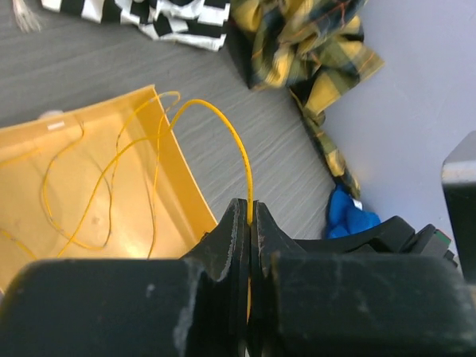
The correct sideways move for the gripper to avoid the yellow tray at (x=185, y=217) is to the right.
For the blue cloth at (x=347, y=221) to be centred across the width of the image, it must move to the left.
